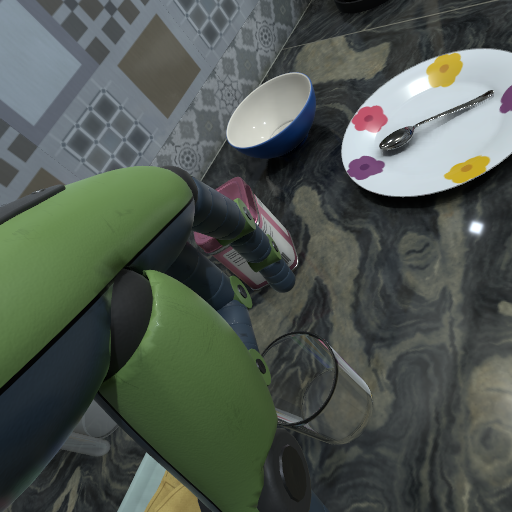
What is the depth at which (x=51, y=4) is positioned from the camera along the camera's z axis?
22.24 inches

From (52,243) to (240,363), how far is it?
4.3 cm

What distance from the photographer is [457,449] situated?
0.346 metres

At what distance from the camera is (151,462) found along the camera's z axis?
1.633 ft

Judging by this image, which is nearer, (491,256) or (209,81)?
(491,256)

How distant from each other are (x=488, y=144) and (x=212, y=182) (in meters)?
0.433

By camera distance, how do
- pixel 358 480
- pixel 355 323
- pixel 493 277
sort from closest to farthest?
pixel 358 480 → pixel 493 277 → pixel 355 323

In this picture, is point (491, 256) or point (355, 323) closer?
point (491, 256)

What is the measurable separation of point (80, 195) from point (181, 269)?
68 mm

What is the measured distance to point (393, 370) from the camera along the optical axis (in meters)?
0.407

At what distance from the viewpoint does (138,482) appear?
0.489 m

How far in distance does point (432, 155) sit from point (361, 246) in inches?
5.41

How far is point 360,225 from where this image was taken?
1.707 feet

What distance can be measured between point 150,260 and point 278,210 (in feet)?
1.746

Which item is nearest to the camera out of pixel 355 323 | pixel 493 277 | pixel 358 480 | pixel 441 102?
pixel 358 480

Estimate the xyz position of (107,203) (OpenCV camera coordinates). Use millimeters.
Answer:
(-31, -11, 90)

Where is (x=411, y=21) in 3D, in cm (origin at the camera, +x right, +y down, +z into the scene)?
(24.2, -36.5, 67.4)

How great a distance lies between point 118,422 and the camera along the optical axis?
0.278ft

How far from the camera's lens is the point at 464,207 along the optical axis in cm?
45.5

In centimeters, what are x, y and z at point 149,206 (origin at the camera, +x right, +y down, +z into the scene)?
(-2.4, -1.1, 9.9)

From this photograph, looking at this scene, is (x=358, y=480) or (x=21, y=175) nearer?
(x=358, y=480)

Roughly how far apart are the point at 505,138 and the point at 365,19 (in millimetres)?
420

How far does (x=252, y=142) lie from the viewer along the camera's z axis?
0.700 metres
